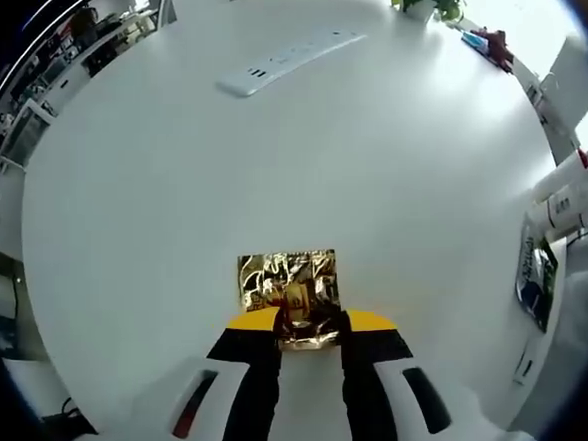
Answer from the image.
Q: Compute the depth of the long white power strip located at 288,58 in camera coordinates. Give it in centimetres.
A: 22 cm
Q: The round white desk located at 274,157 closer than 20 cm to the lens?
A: yes
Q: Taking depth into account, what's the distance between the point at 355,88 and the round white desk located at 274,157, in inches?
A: 5 in
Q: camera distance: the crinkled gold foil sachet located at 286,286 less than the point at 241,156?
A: yes
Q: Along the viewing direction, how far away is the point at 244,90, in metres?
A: 0.19 m
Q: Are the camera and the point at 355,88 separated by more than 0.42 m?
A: no
